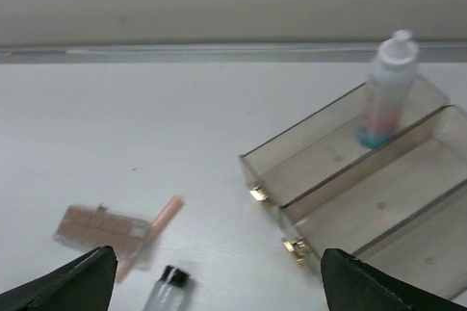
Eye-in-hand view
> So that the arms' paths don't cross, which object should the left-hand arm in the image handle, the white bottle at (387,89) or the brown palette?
the brown palette
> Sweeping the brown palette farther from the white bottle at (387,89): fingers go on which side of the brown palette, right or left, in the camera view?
right
